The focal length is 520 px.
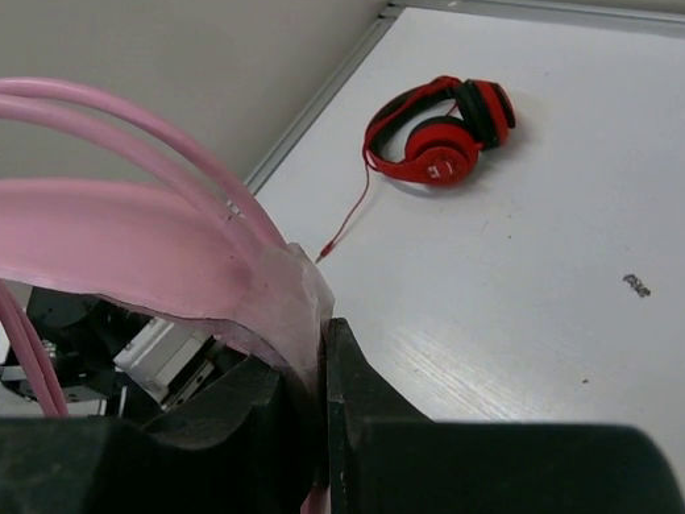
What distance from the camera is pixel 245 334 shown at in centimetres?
10.1

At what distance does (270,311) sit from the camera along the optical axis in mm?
105

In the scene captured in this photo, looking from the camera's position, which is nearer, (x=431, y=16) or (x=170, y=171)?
(x=170, y=171)

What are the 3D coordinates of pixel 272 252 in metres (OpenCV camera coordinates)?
(-0.015, -0.001, 0.113)

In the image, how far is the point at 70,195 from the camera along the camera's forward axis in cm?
11.5

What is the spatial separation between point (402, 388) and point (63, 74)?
58.2 centimetres

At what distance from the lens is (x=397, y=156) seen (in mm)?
726

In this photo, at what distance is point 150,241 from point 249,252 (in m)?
0.02

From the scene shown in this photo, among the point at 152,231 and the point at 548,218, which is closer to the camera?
the point at 152,231

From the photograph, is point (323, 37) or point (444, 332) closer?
point (444, 332)

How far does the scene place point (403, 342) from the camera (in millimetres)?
596

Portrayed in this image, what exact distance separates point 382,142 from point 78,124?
64.7 cm

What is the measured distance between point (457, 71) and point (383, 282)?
1.137ft

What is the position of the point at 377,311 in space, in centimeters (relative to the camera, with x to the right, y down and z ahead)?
(4.2, 6.7, 63.1)

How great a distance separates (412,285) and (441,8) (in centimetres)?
50.9

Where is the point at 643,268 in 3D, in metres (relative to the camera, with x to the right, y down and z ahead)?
(0.299, 0.011, 0.515)

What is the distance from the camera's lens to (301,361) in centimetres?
10.6

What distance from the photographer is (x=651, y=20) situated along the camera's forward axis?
65.4cm

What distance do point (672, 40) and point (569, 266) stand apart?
12.68 inches

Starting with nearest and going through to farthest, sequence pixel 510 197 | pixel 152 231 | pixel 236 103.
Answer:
pixel 152 231
pixel 510 197
pixel 236 103

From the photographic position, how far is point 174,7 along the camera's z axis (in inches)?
28.33

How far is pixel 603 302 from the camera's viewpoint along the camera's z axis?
51.6 cm

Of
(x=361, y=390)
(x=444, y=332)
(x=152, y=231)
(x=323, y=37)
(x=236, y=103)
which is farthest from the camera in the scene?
(x=323, y=37)
